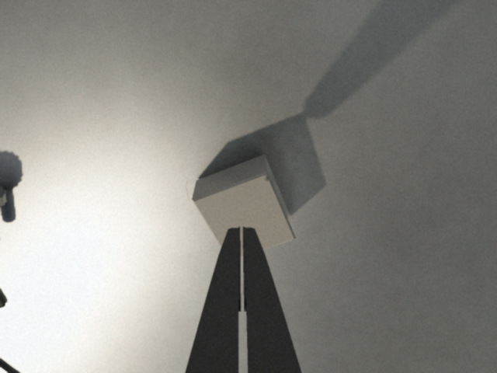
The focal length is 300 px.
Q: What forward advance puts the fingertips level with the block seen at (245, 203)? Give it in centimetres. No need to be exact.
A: Estimated 2 cm.
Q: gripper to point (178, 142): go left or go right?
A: Left.
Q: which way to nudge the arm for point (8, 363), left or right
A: Left, as far as I can tell.
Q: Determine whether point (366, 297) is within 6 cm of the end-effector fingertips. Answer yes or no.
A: no
